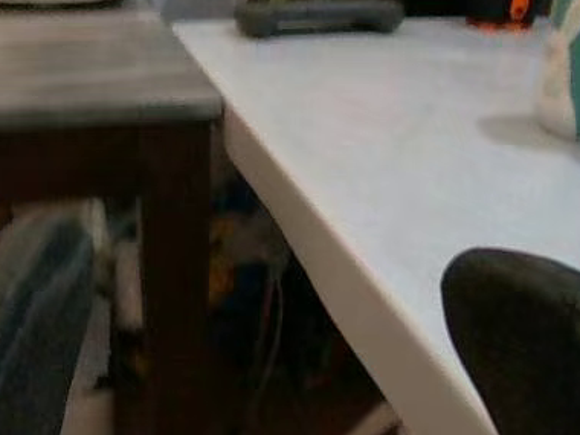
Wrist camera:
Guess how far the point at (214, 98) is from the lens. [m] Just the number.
0.478
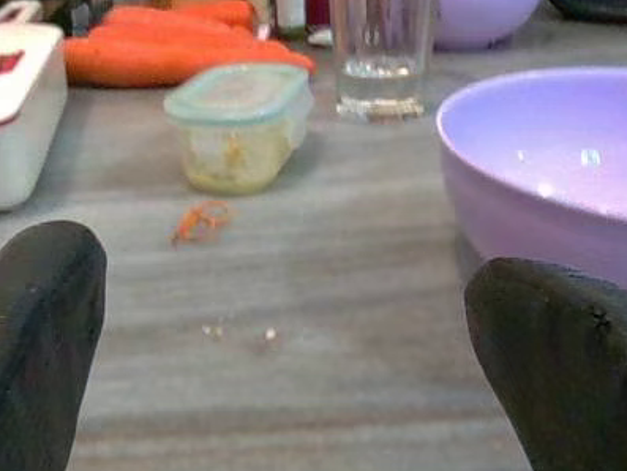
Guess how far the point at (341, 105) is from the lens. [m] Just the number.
0.416
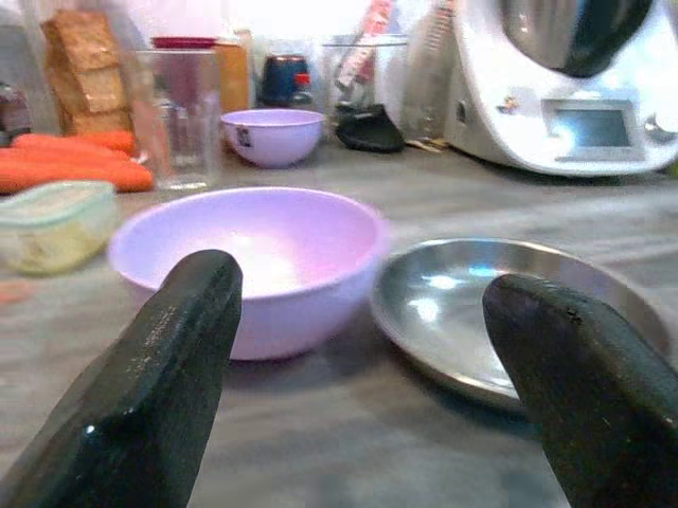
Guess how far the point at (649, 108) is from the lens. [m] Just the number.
0.532
